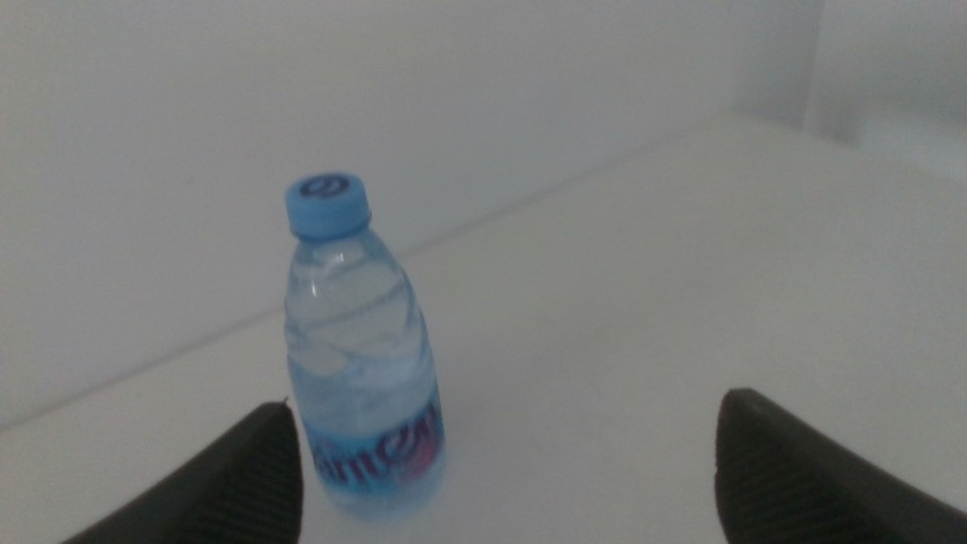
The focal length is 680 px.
The TCP must translate sideways to align with the bottle at x=360, y=423, by 2.3 inches to the left.
